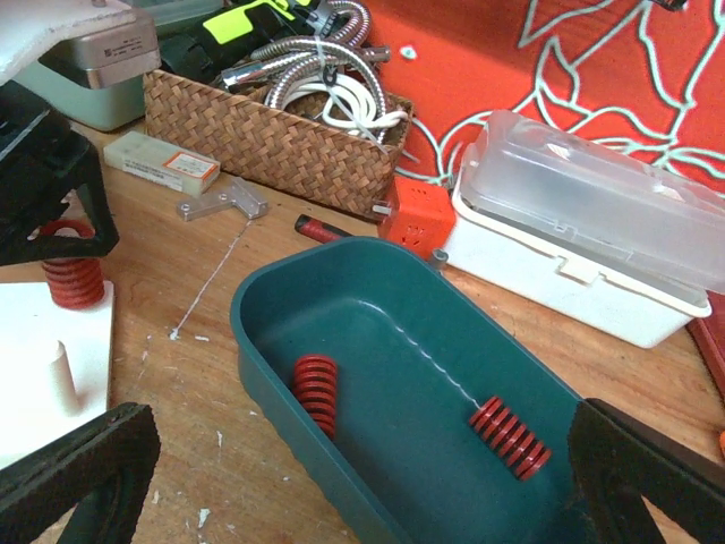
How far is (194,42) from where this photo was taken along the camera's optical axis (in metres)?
0.417

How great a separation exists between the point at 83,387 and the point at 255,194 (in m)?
0.230

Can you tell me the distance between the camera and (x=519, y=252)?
1.395 ft

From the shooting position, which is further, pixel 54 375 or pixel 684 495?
pixel 54 375

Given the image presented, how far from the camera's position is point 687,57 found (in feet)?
1.495

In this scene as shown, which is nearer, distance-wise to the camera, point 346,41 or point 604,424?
point 604,424

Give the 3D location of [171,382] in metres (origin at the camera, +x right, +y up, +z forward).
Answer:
(-0.121, -0.073, 0.283)

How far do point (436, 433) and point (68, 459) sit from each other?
0.898 ft

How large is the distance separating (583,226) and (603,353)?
0.437 feet

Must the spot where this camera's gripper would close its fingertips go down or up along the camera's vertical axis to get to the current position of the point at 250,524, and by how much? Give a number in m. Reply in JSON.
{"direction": "down", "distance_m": 0.105}

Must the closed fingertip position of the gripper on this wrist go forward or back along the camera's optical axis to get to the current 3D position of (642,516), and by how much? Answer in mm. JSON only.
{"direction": "back", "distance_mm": 17}

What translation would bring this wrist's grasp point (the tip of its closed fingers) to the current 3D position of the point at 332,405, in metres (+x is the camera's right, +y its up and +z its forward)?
(-0.018, -0.053, 0.183)

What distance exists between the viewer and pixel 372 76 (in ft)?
1.452

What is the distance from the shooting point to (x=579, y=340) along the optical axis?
1.439 feet

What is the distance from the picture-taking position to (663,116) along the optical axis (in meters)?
0.491

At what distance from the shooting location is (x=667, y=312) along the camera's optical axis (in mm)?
418

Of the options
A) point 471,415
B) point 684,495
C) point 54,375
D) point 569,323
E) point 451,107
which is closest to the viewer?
point 684,495

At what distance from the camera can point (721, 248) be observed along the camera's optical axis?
1.239 feet

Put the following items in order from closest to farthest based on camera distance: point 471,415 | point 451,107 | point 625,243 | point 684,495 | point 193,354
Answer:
point 684,495 → point 193,354 → point 471,415 → point 625,243 → point 451,107

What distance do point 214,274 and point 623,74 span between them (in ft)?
1.583

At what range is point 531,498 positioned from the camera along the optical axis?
0.960ft

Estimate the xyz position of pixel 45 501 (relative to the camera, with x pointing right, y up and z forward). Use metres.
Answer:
(-0.046, -0.034, 0.065)

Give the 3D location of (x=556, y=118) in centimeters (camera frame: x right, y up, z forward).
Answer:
(23.9, 18.2, 52.7)

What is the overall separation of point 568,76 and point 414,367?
389 mm

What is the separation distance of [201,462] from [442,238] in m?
0.290

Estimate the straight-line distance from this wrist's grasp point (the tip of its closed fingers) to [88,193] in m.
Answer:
0.187

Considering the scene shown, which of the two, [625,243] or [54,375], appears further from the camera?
[625,243]
